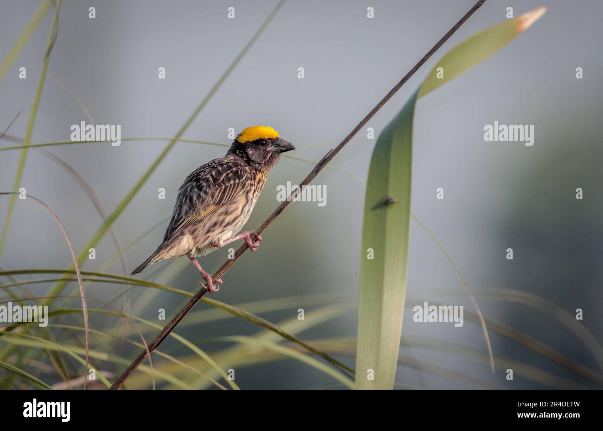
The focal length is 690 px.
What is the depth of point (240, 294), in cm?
56.0
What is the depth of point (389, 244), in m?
0.28
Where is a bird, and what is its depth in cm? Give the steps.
Position in the image: (220, 200)
Edges: (134, 273), (273, 129)
Span in the image = sqrt((273 - 134)^2 + (273 - 129)^2) = 200 px
Actual span: about 12.5 cm
Distance = focal length * actual span / span in the image = 690 * 12.5 / 200 = 43.1 cm
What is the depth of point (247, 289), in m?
0.56
